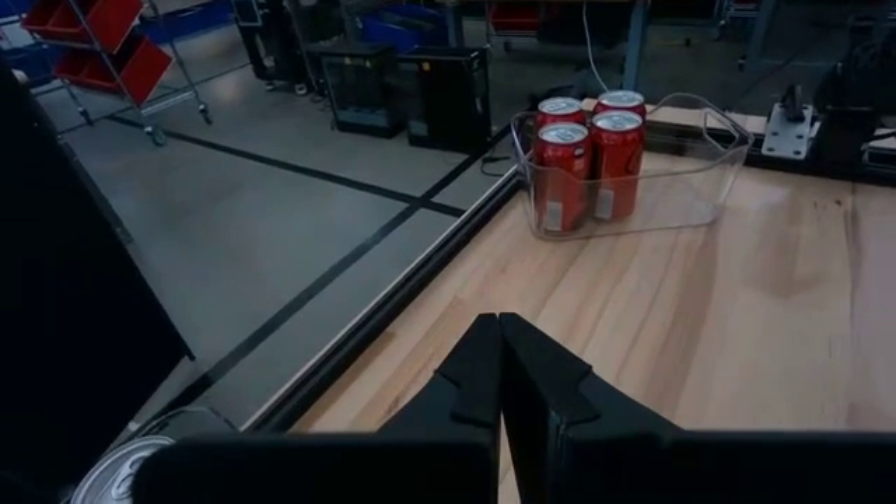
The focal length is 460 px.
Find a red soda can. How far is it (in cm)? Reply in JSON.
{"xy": [618, 100], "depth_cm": 56.0}
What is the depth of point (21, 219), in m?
1.030
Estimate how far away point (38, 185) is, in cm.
105.2
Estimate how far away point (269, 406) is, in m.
0.396
